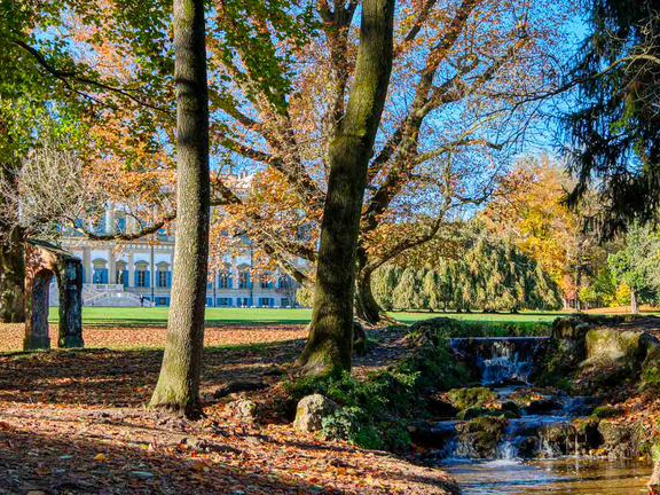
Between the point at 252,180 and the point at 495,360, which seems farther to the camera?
the point at 252,180

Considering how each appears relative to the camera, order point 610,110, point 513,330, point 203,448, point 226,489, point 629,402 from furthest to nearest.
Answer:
point 513,330, point 610,110, point 629,402, point 203,448, point 226,489

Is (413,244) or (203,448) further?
(413,244)

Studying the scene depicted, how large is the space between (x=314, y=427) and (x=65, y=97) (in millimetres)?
8466

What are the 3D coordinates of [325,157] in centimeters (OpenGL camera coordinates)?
(-11, 224, -1947)

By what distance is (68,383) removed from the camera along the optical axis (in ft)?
35.8

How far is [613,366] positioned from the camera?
546 inches

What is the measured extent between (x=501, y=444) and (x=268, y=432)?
11.9 ft

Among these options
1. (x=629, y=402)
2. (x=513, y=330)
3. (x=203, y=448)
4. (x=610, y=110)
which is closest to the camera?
(x=203, y=448)

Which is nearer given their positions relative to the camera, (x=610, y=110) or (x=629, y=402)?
(x=629, y=402)

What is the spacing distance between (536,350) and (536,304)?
1041 inches

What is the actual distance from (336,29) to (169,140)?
4968 mm

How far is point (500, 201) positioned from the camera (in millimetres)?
22309

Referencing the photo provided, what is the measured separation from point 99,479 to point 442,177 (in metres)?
16.8

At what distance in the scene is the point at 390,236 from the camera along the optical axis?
74.2 ft

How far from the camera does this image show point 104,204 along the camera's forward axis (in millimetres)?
25383

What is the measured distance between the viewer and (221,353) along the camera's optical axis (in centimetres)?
1592

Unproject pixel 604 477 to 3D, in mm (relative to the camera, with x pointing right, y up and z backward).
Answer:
(3058, -2569, -8926)

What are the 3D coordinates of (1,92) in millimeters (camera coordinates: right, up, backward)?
(-5635, 2667, -13065)

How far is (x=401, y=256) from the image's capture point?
80.8ft

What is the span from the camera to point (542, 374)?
1584cm

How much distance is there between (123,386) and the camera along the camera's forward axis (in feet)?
35.2

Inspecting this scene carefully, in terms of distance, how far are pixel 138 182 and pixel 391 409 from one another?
13.2 metres
